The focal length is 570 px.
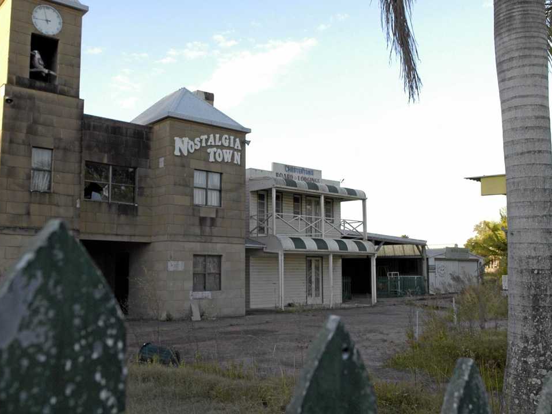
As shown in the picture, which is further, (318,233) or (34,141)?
(318,233)

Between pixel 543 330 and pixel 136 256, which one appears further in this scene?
pixel 136 256

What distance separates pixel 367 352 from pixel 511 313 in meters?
6.31

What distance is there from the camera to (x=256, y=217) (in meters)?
25.5

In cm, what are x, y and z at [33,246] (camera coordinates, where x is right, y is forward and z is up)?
(-36, 83, -6)

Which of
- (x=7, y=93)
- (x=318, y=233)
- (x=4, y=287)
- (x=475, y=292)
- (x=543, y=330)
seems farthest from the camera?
(x=318, y=233)

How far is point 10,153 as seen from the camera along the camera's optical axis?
16.0 meters

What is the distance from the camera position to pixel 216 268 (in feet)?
67.5

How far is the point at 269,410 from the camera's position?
20.2ft

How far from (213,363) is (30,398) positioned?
335 inches

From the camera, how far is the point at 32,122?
648 inches

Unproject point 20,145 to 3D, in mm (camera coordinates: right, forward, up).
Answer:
(-7436, 16167, 1787)

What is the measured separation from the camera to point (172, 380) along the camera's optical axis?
7.42 meters

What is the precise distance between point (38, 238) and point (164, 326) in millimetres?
16531

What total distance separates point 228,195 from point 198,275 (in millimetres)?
3227

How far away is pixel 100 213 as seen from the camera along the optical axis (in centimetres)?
1833

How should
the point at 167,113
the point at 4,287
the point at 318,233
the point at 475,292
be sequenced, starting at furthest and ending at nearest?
the point at 318,233 → the point at 167,113 → the point at 475,292 → the point at 4,287

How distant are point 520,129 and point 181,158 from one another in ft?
48.4

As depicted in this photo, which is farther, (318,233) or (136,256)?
(318,233)

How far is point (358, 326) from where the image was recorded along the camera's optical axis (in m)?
17.6

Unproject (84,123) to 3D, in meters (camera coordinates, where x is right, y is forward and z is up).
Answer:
(-6.13, 17.89, 2.66)

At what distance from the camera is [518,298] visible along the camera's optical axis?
5.90 meters

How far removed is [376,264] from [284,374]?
99.7 feet
